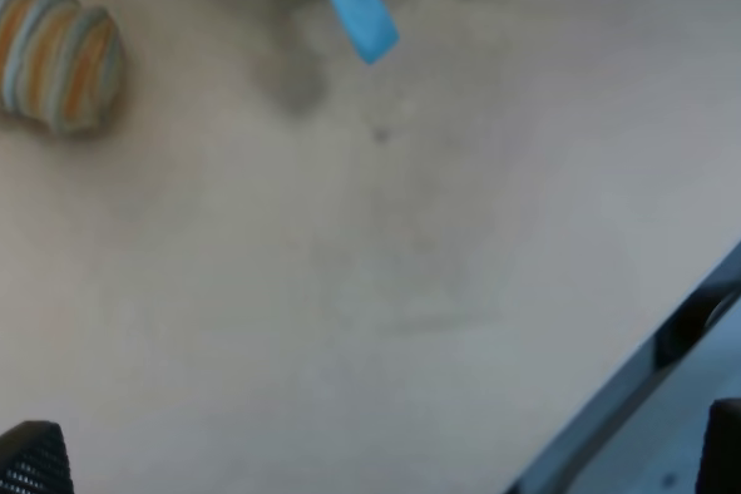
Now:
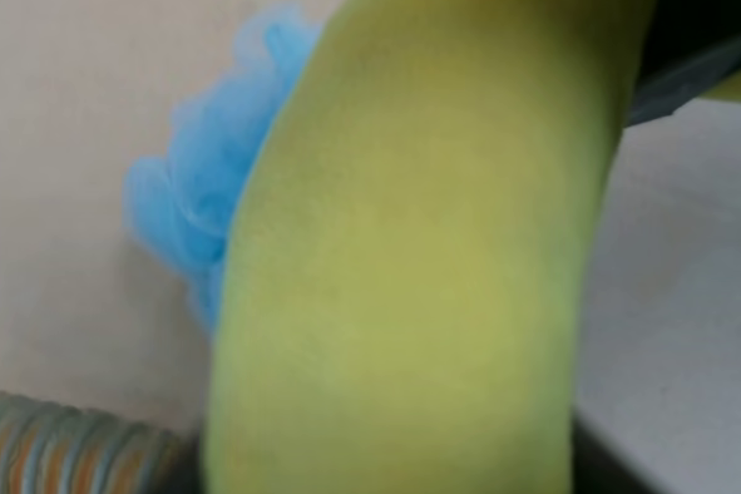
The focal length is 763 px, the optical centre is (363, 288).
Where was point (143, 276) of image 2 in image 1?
out of view
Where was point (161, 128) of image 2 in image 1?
out of view
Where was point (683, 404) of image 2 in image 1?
[595, 85]
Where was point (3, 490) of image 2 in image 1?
out of view
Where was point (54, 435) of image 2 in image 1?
out of view
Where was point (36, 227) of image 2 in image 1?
out of view
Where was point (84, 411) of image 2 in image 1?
out of view
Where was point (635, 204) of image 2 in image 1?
out of view
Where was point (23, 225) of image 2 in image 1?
out of view
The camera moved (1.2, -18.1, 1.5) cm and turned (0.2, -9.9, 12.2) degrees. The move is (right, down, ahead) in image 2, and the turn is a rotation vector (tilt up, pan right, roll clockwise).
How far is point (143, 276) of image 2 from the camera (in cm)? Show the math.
Same point in image 1: out of view, so can't triangulate
Estimated depth ≈ 39.7 cm
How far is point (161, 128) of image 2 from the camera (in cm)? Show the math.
Same point in image 1: out of view, so can't triangulate
Estimated depth ≈ 39.5 cm
